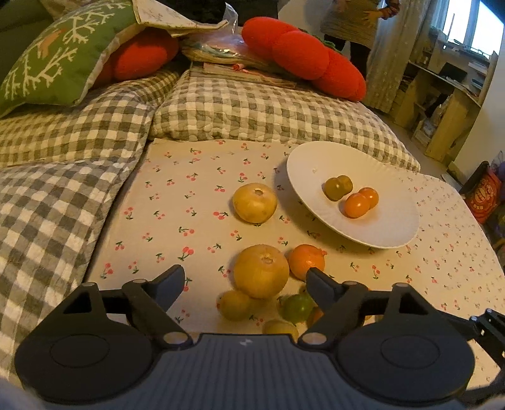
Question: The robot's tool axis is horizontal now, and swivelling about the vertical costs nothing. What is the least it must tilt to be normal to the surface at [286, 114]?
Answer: Around 54°

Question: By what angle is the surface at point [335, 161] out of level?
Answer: Around 30°

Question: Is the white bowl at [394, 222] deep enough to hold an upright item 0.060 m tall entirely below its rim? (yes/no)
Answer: No

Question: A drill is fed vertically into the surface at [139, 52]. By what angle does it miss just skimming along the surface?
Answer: Around 25°

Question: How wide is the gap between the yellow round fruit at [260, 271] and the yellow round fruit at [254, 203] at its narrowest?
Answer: Around 0.052 m

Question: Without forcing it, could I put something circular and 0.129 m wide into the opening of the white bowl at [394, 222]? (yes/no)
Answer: Yes

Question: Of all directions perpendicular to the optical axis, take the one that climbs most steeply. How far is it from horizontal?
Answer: Around 45°

